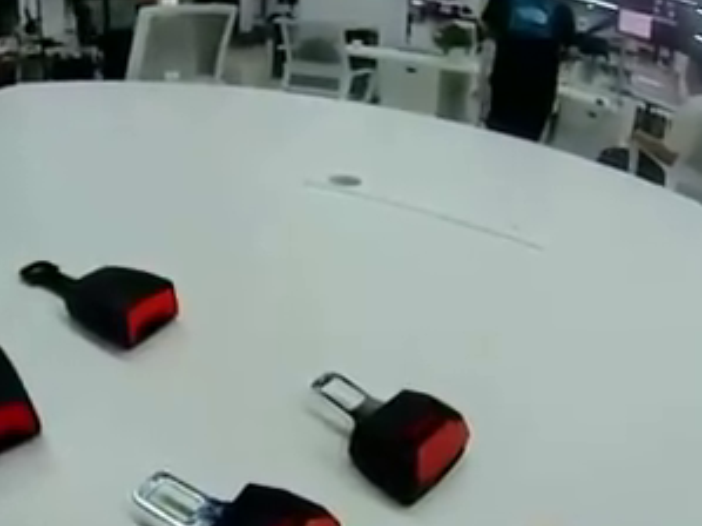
Between the spot at (160,90) and the spot at (550,278), the one that lies farther from the camera is the spot at (160,90).
As far as I can tell, the spot at (590,123) is 102.8 inches from the camera.
When the spot at (308,228) and the spot at (405,522) are compared by camera distance, the farther is the spot at (308,228).
The spot at (534,372) has a depth from the camera of 13.0 inches.
